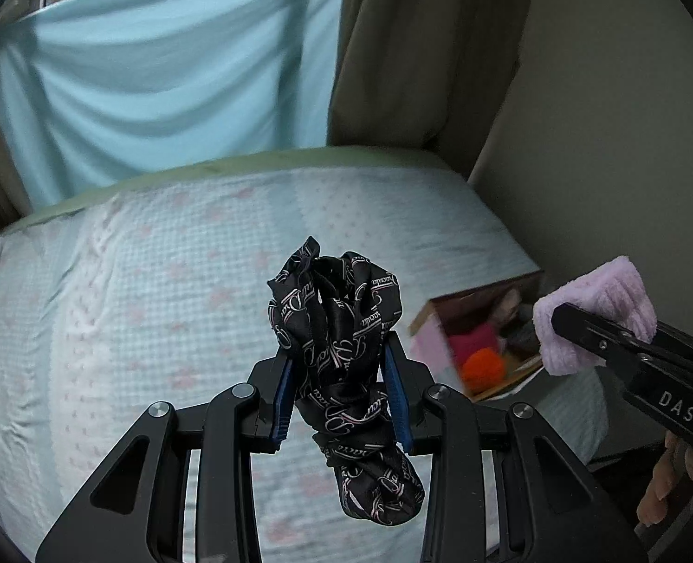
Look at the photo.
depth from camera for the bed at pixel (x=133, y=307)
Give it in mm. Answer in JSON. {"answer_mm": 458}
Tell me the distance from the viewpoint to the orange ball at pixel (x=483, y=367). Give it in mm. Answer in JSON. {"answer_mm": 418}
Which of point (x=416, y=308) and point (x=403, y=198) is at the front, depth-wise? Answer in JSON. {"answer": "point (x=416, y=308)"}
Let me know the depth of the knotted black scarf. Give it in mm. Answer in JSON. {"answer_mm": 107}
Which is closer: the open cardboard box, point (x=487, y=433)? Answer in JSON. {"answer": "point (x=487, y=433)"}
